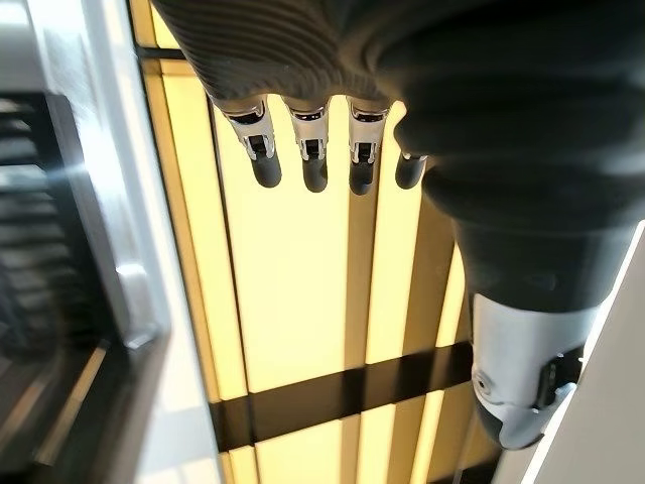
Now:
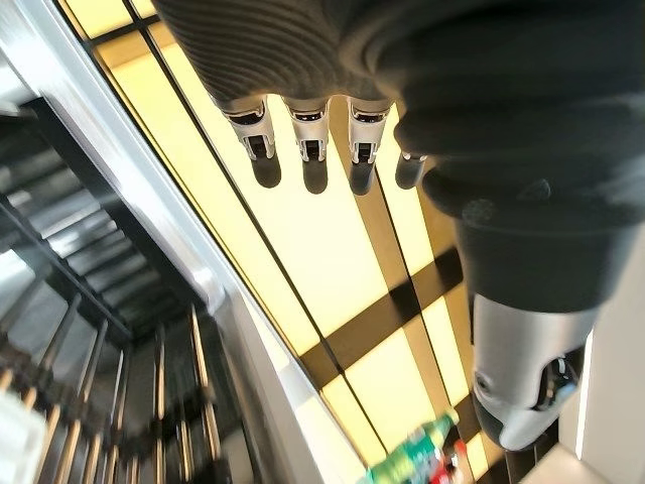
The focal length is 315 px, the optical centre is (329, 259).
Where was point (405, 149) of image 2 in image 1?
on the gripper
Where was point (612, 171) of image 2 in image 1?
on the gripper
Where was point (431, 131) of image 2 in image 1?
on the gripper
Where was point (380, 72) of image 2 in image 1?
on the gripper
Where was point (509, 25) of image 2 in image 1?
on the gripper
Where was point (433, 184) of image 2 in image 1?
on the gripper
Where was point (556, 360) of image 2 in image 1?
on the gripper
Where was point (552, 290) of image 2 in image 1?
on the gripper
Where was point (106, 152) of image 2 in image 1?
[95, 152]
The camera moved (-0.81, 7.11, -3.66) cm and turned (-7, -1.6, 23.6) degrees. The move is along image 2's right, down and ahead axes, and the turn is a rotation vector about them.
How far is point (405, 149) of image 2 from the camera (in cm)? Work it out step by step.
In image 1: it moves with the camera, so can't triangulate
Depth by eye ≈ 6.9 cm
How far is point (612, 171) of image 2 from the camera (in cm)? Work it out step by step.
In image 1: it moves with the camera, so can't triangulate
Depth by eye ≈ 5.1 cm
